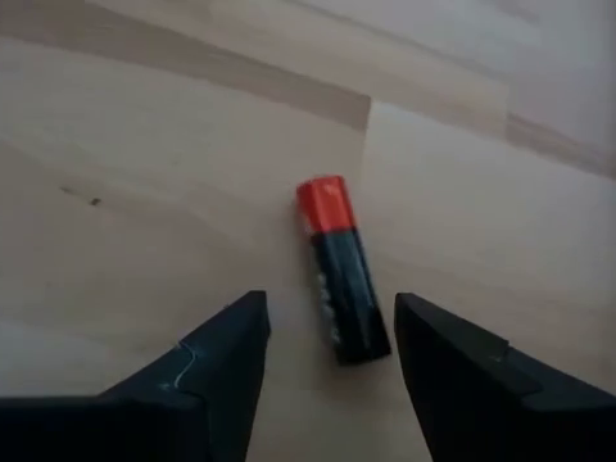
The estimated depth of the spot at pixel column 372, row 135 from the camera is 13.1 cm.
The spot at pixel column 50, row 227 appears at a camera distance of 10.3 cm.
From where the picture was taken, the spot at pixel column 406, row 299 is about 10.3 cm away.
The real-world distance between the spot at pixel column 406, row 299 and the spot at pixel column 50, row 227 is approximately 9.2 cm.
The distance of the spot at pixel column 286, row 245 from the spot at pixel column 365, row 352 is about 3.5 cm.
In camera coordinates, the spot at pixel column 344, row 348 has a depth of 10.5 cm.
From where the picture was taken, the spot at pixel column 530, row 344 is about 12.4 cm away.
